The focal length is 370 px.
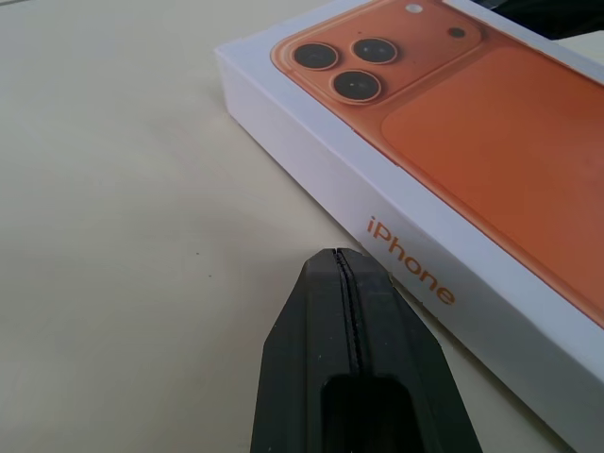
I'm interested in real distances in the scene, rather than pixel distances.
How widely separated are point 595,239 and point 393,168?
0.155 ft

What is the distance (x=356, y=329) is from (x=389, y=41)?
0.101 metres

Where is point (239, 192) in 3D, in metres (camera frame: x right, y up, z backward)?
(-0.020, 0.012, -0.119)

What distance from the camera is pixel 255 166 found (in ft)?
0.418

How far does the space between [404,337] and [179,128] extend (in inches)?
4.20

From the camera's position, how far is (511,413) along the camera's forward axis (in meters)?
0.087

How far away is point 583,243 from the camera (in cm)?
8.1

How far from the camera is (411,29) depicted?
0.126 meters

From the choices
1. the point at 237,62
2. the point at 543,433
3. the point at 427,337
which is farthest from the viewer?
the point at 237,62

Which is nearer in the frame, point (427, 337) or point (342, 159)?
point (427, 337)

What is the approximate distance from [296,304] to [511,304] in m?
0.043

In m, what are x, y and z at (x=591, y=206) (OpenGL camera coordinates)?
(0.069, 0.006, -0.087)

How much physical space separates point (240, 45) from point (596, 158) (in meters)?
0.109

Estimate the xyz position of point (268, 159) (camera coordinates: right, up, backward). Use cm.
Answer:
(-1.2, 2.5, -13.1)

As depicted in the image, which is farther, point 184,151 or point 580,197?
point 184,151

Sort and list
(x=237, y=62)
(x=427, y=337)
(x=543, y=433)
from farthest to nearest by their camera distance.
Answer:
(x=237, y=62), (x=543, y=433), (x=427, y=337)

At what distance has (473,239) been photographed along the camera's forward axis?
8.1cm

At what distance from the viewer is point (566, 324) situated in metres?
0.072

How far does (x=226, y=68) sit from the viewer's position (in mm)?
120

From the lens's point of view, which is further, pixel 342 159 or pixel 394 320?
pixel 342 159

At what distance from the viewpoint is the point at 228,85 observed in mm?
126

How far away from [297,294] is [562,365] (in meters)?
0.053

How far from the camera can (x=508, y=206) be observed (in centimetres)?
8.6
